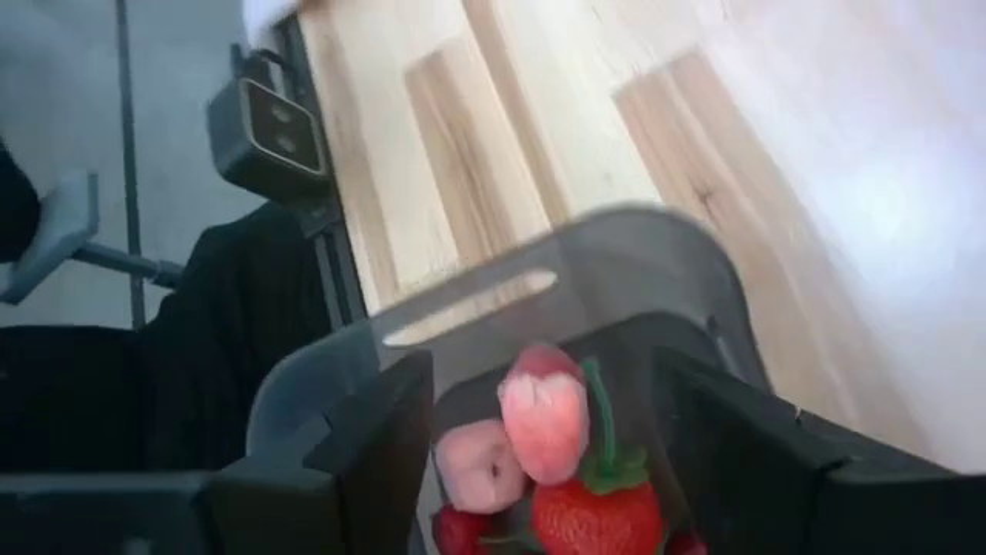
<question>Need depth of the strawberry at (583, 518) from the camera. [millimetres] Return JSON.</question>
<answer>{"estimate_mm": 144}</answer>
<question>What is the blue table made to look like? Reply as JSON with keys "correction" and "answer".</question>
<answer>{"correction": "The table is not blue; it is light tan and brown.", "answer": "wood planks"}</answer>
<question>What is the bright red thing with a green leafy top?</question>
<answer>A toy strawberry.</answer>
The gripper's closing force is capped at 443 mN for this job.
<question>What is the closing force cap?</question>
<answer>The closing force is capped at 443 mN.</answer>
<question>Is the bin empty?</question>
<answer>No, it has items in it.</answer>
